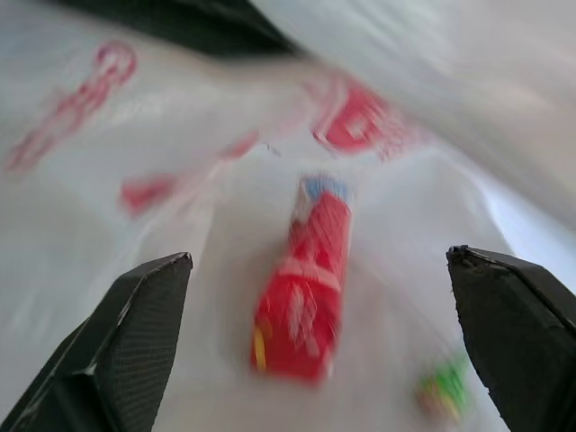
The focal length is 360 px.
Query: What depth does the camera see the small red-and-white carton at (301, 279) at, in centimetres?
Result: ~18 centimetres.
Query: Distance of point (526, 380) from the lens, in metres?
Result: ~0.07 metres.
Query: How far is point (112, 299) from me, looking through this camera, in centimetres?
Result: ~7 centimetres.
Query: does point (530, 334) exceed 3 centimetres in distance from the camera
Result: Yep.
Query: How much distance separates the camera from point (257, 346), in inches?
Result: ~7 inches.
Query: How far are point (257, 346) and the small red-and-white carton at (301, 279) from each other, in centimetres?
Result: ~4 centimetres.
